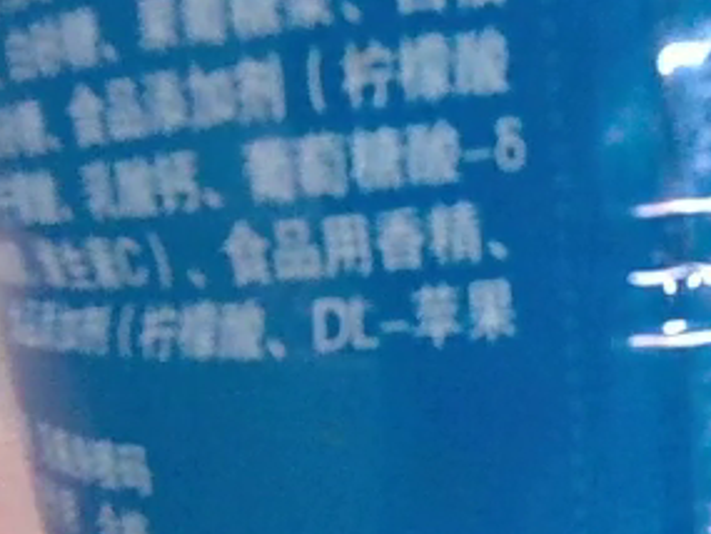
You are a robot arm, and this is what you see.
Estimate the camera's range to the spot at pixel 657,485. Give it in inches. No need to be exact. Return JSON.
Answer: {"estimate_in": 2}
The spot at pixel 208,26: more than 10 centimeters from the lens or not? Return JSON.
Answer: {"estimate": false}
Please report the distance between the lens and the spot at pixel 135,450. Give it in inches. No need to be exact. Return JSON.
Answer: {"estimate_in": 2}
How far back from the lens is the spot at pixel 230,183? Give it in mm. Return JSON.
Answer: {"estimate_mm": 51}
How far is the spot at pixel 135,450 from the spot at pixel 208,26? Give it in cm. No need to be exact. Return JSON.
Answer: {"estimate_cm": 2}
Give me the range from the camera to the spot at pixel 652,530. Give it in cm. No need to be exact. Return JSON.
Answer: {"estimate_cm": 5}
